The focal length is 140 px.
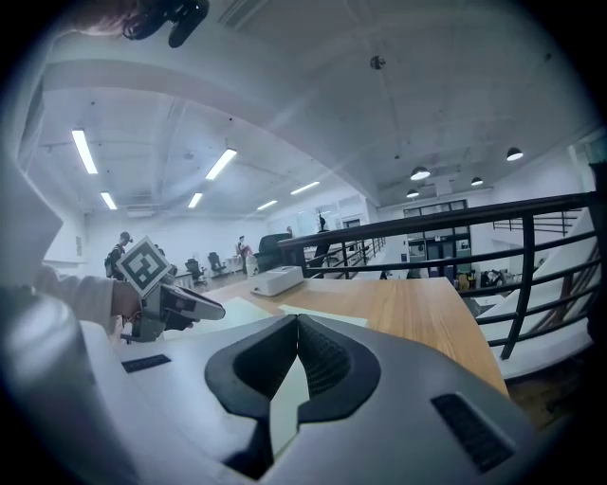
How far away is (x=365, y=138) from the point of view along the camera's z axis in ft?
9.240

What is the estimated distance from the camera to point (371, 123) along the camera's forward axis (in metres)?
2.348

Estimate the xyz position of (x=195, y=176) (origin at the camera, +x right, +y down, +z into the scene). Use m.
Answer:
(-3.170, -2.031, 3.561)

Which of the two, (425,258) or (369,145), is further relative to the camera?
(425,258)

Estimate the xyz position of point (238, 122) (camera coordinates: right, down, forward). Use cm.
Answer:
(-129.2, -253.1, 233.8)

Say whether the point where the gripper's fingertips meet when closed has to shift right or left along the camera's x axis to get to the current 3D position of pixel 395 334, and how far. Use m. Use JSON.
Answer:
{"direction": "right", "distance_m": 0.211}

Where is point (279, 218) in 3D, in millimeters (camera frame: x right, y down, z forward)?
(-895, -1066, 5998)

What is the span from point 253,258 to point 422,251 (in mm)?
7124

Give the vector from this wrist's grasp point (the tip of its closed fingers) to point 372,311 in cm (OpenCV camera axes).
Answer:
(21.4, 14.3, 26.0)

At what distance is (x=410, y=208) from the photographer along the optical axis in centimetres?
539.7

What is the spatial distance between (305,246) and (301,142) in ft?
4.717

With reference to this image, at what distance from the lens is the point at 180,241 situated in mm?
4392

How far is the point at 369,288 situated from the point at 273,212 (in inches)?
235.72

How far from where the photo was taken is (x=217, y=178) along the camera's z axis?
399.0 cm

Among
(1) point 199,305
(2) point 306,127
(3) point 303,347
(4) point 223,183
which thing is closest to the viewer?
(3) point 303,347

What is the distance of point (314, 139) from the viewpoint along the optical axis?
5.603ft

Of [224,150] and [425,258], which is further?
[425,258]

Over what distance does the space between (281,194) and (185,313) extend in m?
6.112

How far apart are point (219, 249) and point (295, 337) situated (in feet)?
21.018

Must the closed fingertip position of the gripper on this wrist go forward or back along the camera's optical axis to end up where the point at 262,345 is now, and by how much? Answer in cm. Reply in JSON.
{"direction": "back", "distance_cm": 3.8}

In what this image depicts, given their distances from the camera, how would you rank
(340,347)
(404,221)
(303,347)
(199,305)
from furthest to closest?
1. (404,221)
2. (199,305)
3. (303,347)
4. (340,347)

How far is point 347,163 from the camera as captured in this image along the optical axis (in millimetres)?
2731

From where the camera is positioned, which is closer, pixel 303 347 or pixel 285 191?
pixel 303 347

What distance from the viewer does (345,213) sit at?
518.9 cm

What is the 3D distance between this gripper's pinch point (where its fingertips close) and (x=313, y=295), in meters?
0.501

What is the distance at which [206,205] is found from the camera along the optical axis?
5.195 metres

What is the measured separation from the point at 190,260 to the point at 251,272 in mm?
5143
